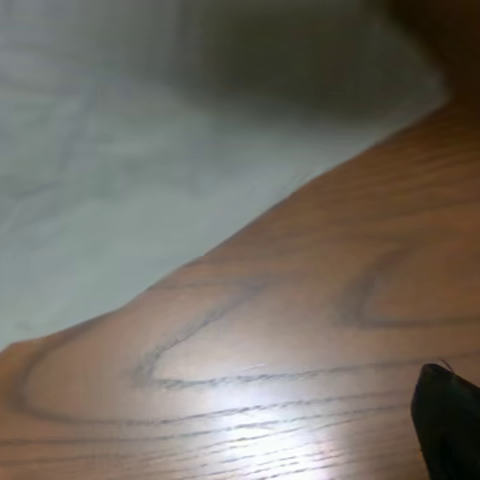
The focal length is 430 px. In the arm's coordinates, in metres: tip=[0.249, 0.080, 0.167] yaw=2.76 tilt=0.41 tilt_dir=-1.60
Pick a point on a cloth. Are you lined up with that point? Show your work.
Cloth: pixel (36, 146)
Spot straight below the gripper: (243, 279)
Error right in the picture: about -0.136 m
Error up in the picture: about 0.087 m
Picture right, in the arm's axes = (cos(yaw), sin(yaw)) = (cos(2.76), sin(2.76)) = (-0.928, 0.372)
Picture up, in the arm's axes = (-sin(yaw), cos(yaw)) = (-0.372, -0.928)
Move = error right * picture right + error up * picture up = -0.136 * (-0.928, 0.372) + 0.087 * (-0.372, -0.928) = (0.094, -0.131) m
Target = tip + move = (0.249, 0.080) + (0.094, -0.131) = (0.343, -0.051) m
Length of the move = sqrt(0.094^2 + (-0.131)^2) = 0.161 m
Lined up (within 0.02 m)? 0.161 >= 0.02, so no
